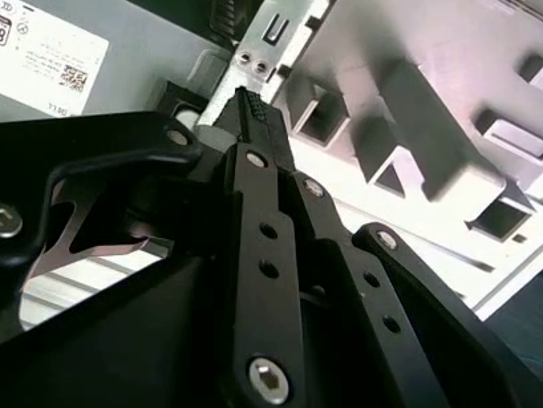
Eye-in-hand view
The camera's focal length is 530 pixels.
Need to know how much deeper the point at (x=467, y=257) is than the point at (x=329, y=170). (in millimeters) Just the number.
=> 65
Is the point at (x=113, y=92) nearer to the point the photo was taken from than the point at (x=361, y=121)? Reply YES or NO.
=> YES
How far off is the point at (x=502, y=140) from the point at (x=113, y=92)? (in millimeters) Just the number.
=> 301
What is the distance between the camera and the point at (x=324, y=68)? (in millimeters) Just the number.
=> 371
Let me know whether the point at (x=502, y=140) is farther from the camera than 820 millimeters. Reply YES or NO.
=> NO
